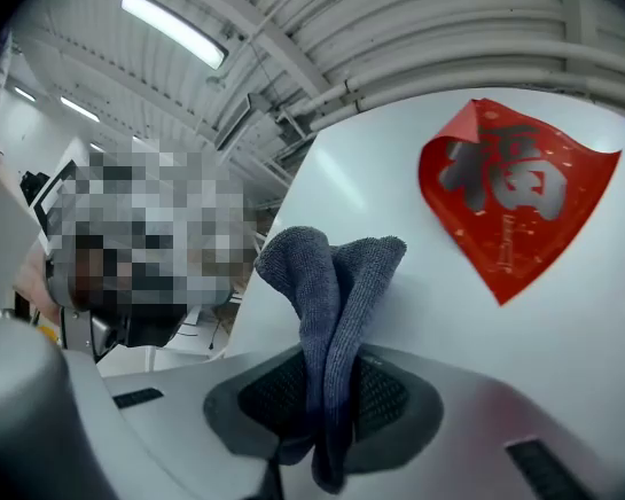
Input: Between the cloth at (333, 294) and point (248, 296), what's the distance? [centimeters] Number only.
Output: 17.2
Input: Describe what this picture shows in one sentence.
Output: A gripper holds a folded blue-grey cloth in front of a white surface with a red diamond-shaped Chinese paper decoration on it, in a room with a white ceiling, pipes and bright lights, with part of the view pixelated.
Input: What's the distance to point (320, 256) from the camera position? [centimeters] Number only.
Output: 9.3
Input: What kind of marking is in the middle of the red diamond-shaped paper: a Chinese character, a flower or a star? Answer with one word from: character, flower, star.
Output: character
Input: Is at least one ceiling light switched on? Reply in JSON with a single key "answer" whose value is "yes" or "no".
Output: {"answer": "yes"}
